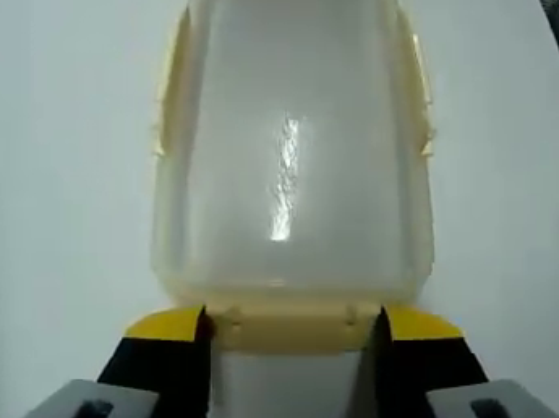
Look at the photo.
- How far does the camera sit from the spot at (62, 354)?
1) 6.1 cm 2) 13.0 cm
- 2
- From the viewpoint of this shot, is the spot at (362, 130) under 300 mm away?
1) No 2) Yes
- 2
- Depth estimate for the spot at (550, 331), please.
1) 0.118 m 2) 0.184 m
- 1
